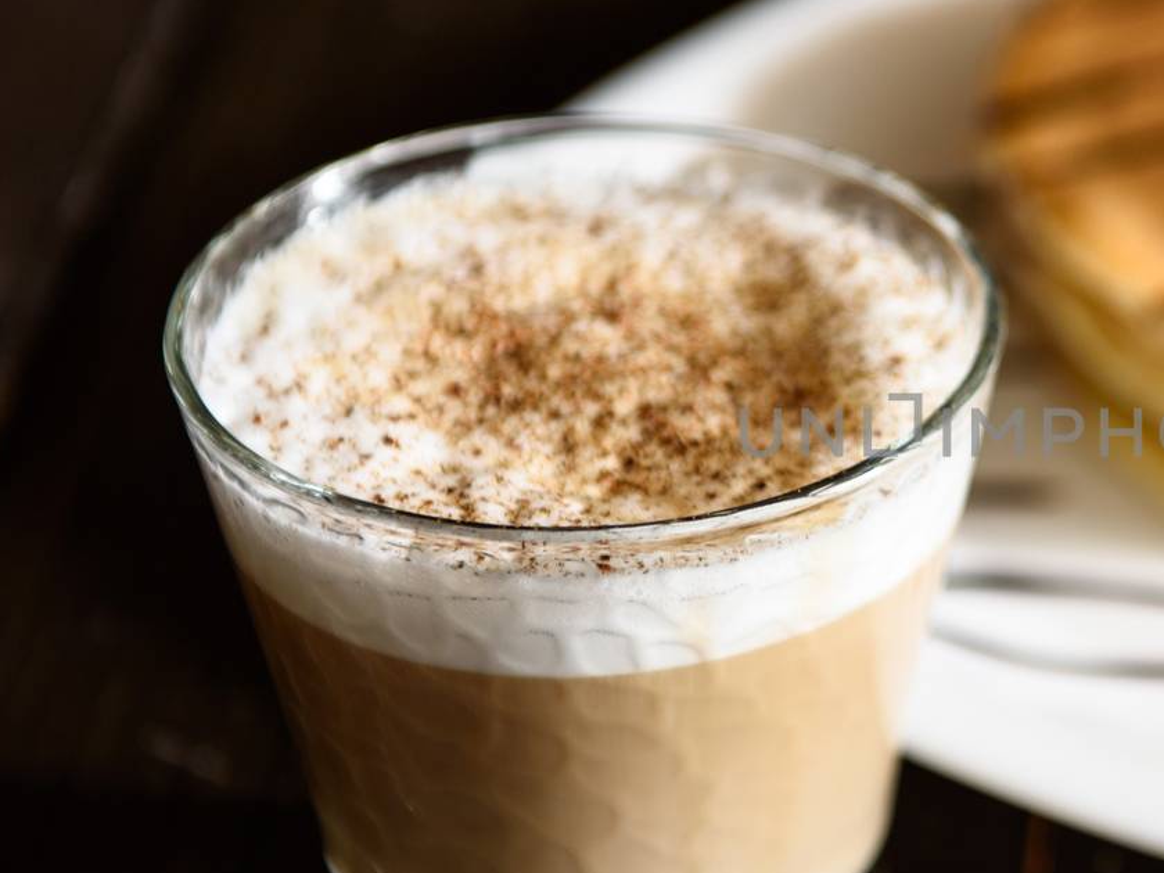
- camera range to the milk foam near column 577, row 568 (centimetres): 30.3
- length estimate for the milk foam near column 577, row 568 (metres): 0.071
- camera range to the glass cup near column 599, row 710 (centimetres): 31.9
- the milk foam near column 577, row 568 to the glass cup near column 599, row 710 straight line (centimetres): 2.1
